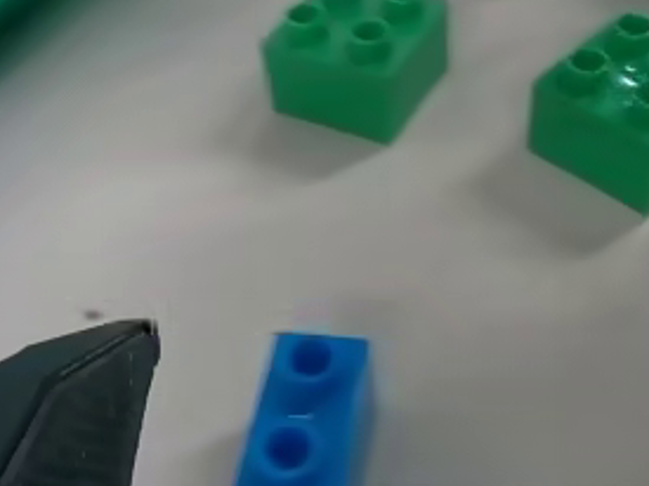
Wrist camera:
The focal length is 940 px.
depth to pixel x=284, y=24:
21.0 centimetres
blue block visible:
1
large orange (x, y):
no large orange in this image
